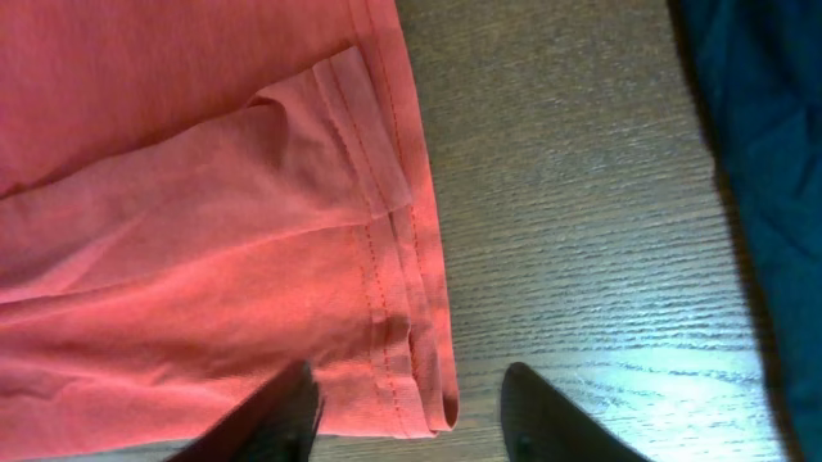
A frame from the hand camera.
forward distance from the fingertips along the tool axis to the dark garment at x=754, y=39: 0.05 m
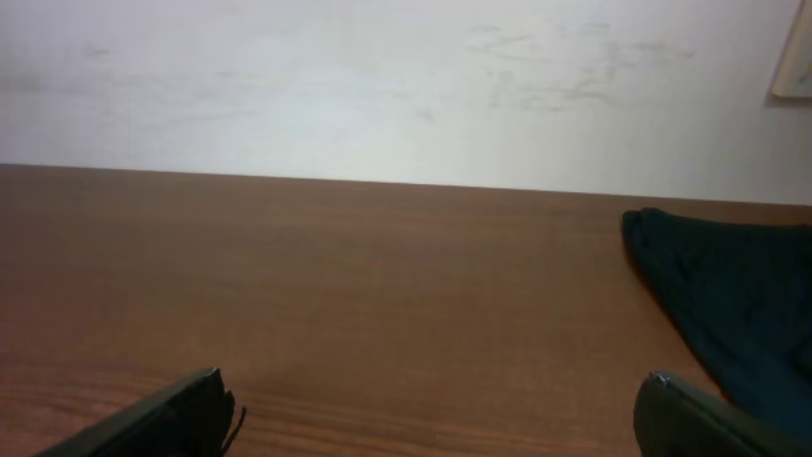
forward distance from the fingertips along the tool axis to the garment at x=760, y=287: 0.27 m
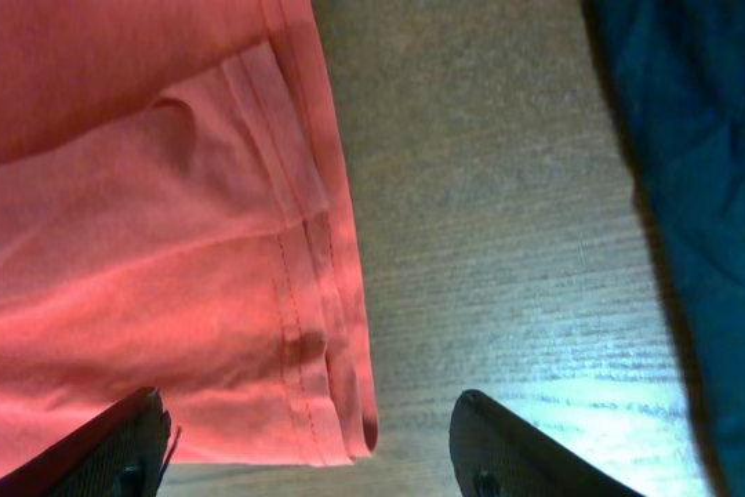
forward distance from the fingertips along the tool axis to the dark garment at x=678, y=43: 0.06 m
